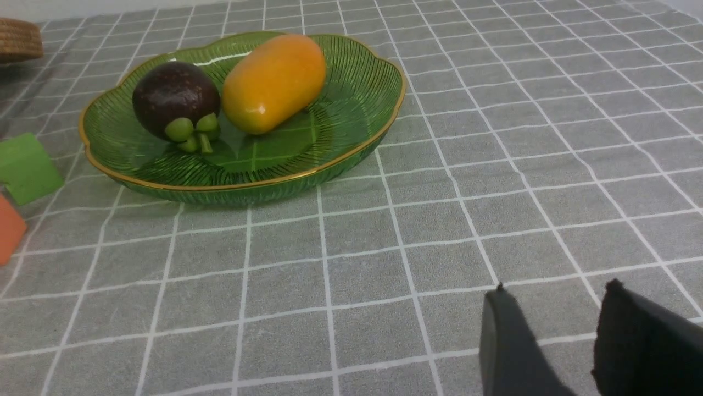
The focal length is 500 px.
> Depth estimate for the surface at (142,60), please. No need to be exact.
Roughly 55 cm.
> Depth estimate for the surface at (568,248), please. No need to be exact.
Roughly 30 cm.
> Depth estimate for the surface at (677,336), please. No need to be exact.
Roughly 9 cm.
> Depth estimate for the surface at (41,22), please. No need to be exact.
Roughly 67 cm.
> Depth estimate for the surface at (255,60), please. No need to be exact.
Roughly 40 cm.
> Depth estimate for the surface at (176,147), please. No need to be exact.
Roughly 41 cm.
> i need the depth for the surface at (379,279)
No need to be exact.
Roughly 29 cm.
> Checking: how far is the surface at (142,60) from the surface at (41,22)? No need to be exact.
Roughly 24 cm.
